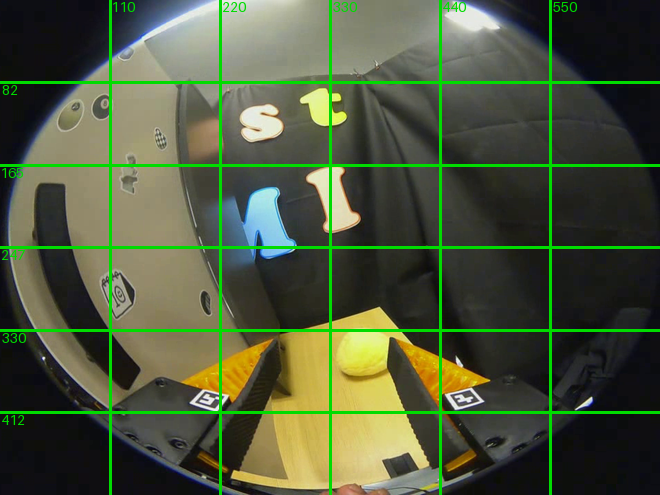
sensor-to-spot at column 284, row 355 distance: 0.683 m.
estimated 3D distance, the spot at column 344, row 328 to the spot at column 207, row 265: 0.591 m.
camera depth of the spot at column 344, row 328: 0.765 m.
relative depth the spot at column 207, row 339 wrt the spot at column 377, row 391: -0.191 m.
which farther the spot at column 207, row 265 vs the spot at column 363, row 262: The spot at column 363, row 262.
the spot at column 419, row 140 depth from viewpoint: 0.709 m.
